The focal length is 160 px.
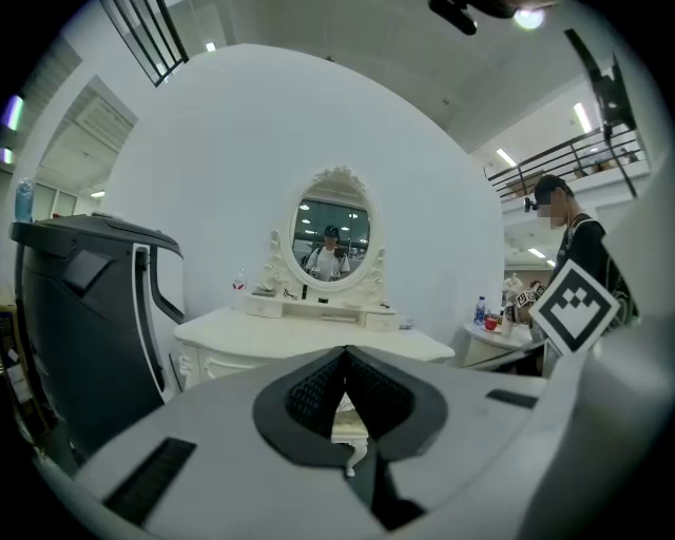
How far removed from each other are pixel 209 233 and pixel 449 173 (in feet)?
5.651

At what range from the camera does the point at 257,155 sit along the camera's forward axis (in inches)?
29.14

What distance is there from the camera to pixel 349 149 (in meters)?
0.847

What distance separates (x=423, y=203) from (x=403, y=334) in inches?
33.25

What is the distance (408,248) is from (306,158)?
802mm

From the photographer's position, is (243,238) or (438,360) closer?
(438,360)

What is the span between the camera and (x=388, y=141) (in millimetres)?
907

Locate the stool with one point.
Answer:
(350, 424)

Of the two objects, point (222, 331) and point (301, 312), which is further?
point (301, 312)

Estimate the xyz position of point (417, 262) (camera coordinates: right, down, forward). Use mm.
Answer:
(482, -45, 931)

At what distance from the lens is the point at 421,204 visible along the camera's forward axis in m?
0.948

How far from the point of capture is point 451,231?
101.2 centimetres

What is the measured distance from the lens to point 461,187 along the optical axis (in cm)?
106.1

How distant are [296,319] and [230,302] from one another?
35.2 centimetres

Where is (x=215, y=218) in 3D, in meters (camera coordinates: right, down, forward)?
(-0.648, -0.265, 0.690)

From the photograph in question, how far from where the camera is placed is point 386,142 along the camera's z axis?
90.3cm

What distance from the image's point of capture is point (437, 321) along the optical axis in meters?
0.970

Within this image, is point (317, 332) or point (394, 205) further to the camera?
point (394, 205)
